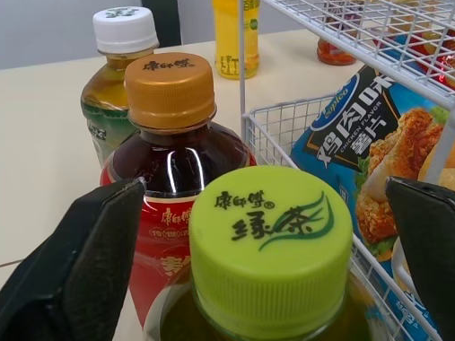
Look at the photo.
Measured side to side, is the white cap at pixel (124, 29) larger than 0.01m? Yep
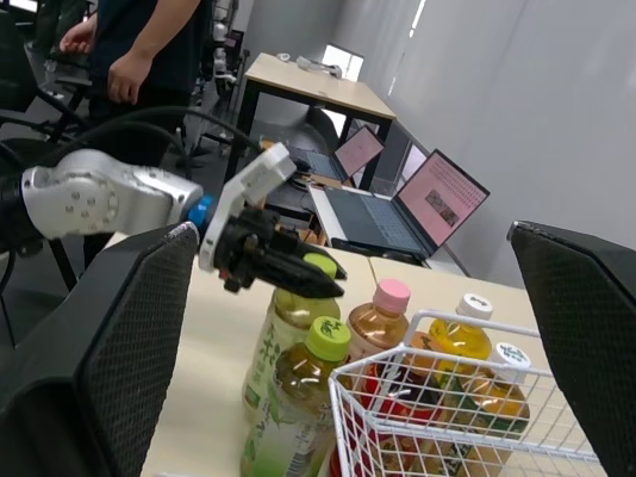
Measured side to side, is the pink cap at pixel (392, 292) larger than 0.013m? Yep
